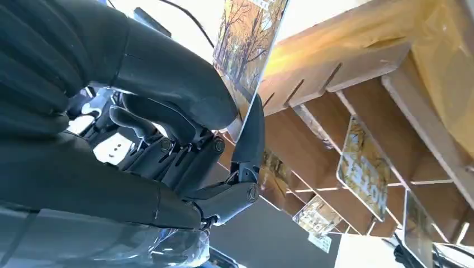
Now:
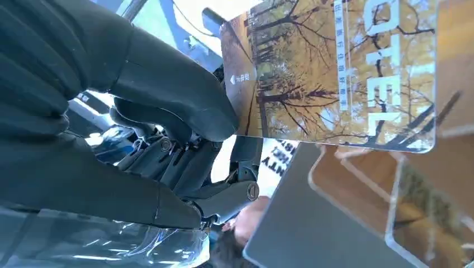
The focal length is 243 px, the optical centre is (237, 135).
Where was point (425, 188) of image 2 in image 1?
[266, 151]
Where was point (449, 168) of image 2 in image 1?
[281, 139]
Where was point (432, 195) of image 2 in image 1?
[271, 155]
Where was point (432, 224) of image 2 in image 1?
[268, 171]
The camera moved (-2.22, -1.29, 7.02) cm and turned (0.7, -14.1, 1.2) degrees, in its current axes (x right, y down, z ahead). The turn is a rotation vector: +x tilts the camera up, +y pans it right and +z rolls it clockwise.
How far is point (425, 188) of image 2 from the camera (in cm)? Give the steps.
Same point in image 1: (266, 151)
Lens distortion: small
With the camera's turn undone = (266, 151) rotated by (-0.7, 14.1, -1.2) degrees = (330, 154)
Shift in x = 330 - 425 = -95 px
Pixels from centre = 330 - 237 = 93 px
Depth = (focal length · move right - pixels from centre · move ahead) / shift = (243 · (-2.22) - 93 · 7.02) / (-95) = (-539.46 - 652.86) / (-95) = -1192.32 / (-95) = 12.6 cm
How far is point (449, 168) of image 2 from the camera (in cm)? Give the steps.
Same point in image 1: (281, 139)
Lens distortion: small
With the camera's turn undone = (281, 139) rotated by (-0.7, 14.1, -1.2) degrees = (347, 141)
Shift in x = 347 - 449 = -102 px
Pixels from centre = 347 - 237 = 110 px
Depth = (focal length · move right - pixels from centre · move ahead) / shift = (243 · (-2.22) - 110 · 7.02) / (-102) = (-539.46 - 772.2) / (-102) = -1311.66 / (-102) = 12.9 cm
